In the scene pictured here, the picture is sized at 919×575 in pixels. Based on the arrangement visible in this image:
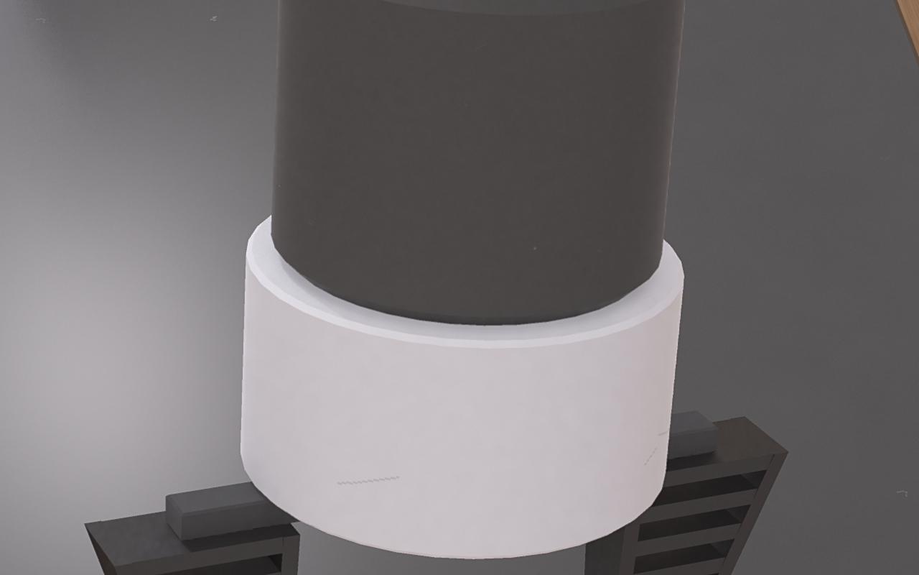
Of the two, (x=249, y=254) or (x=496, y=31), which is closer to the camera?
(x=496, y=31)

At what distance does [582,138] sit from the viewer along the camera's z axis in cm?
48.2

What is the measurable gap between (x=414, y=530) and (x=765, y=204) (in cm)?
34.1

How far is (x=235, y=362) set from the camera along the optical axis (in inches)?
30.95

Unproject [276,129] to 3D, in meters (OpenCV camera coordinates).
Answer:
(-0.034, -0.029, 0.508)

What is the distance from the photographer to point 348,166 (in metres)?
0.487

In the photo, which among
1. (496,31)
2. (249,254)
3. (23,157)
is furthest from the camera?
(23,157)

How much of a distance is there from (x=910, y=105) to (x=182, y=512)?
0.392 m

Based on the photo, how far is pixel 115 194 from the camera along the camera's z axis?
32.32 inches

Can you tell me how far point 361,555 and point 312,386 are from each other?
255mm

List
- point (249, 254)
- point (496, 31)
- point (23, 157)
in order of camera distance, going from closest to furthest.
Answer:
point (496, 31)
point (249, 254)
point (23, 157)

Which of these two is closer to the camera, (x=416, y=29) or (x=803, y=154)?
(x=416, y=29)

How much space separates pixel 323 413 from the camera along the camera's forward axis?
50.1 centimetres

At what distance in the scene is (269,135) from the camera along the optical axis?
0.834 metres

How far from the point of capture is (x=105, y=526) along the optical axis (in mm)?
521

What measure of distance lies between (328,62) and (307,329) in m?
0.050

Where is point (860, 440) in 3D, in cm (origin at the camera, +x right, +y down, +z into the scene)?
(11.3, 4.3, 77.2)

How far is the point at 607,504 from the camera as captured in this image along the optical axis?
1.679 feet

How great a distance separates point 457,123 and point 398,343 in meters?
0.042

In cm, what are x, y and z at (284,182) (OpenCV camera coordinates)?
(-3.2, -1.9, 50.4)

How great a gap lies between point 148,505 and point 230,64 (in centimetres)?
16.0

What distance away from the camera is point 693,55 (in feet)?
2.802

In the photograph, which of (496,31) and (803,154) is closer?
(496,31)
